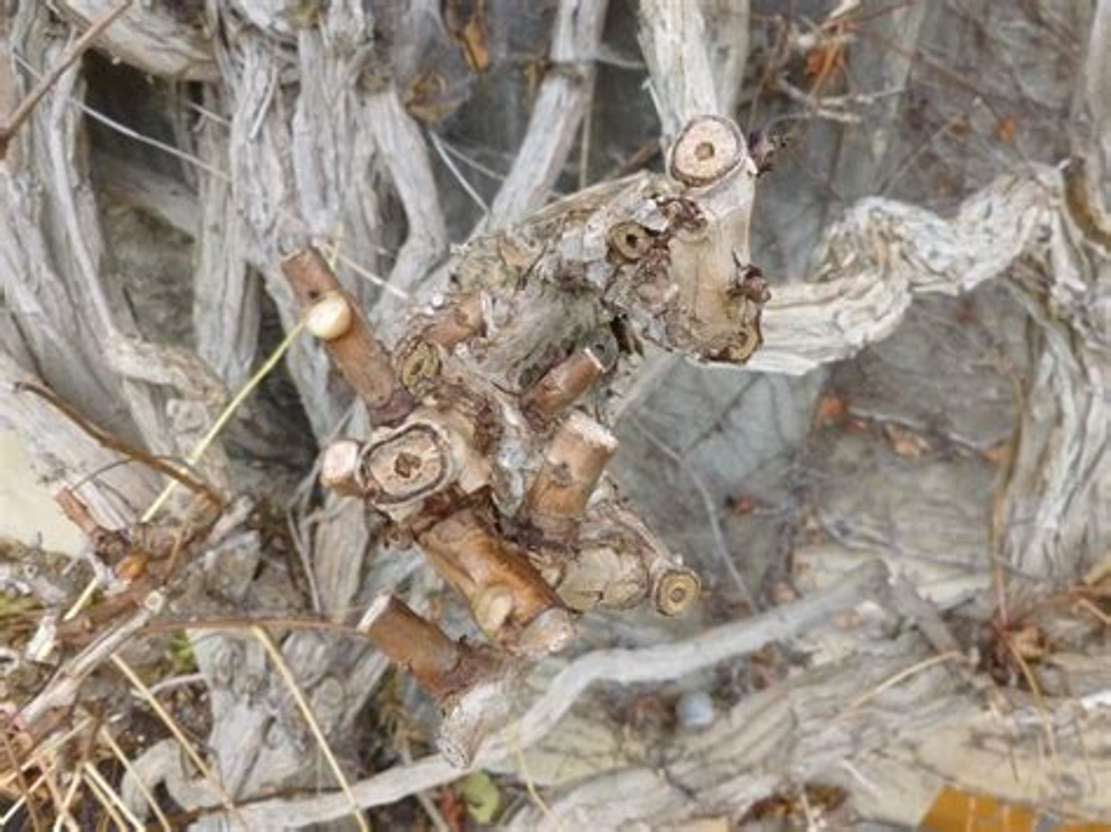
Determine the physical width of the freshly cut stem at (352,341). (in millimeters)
10 mm.
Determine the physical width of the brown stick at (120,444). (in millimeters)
3 mm.
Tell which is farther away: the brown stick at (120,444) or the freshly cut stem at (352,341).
The brown stick.
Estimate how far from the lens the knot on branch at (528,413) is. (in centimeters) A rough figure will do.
42 cm.
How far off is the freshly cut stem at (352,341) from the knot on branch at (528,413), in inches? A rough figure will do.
2 in.
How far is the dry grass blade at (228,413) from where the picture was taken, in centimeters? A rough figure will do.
51 cm.
